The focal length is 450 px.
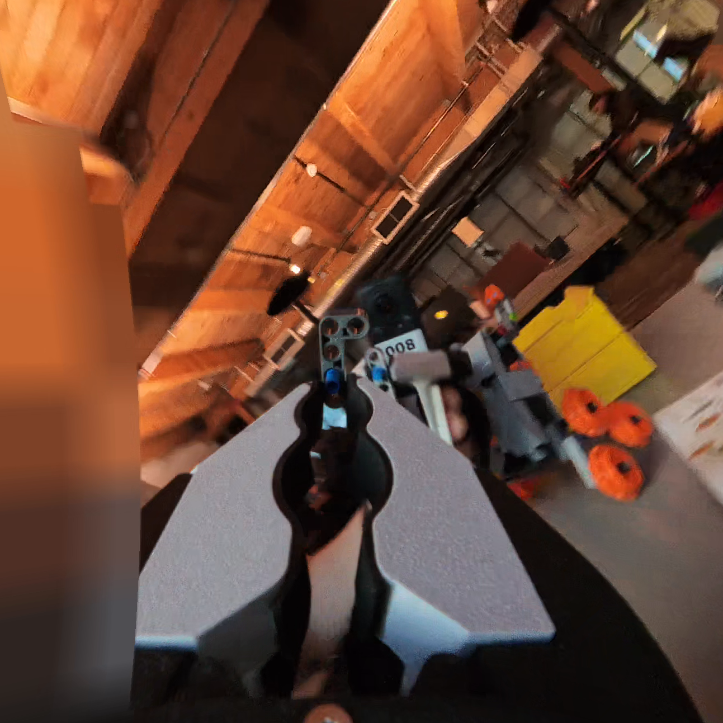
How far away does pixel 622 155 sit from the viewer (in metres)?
5.460

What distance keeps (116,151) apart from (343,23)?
1.709 meters

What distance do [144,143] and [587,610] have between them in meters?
3.763

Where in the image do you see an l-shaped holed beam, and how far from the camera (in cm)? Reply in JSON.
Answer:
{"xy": [337, 339], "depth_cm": 13.9}

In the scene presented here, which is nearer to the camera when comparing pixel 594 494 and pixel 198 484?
pixel 198 484

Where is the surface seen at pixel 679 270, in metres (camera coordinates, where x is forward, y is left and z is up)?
(3.935, -2.550, 0.666)

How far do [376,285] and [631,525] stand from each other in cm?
24.0

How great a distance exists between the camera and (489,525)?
0.080m

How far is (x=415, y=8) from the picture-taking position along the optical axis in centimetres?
498.6

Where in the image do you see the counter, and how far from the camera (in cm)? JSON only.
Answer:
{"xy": [642, 552], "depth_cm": 25.2}

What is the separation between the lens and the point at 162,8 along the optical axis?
9.548 ft

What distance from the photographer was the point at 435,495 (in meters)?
0.086

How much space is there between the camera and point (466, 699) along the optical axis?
0.161 feet

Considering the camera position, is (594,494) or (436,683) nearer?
(436,683)

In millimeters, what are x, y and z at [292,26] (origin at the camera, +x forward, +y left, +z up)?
(2836, 407, 1853)

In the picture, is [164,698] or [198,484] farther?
[198,484]

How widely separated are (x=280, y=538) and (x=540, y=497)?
396 millimetres

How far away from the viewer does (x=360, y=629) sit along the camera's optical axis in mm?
386

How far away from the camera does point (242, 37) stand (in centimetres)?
292.3
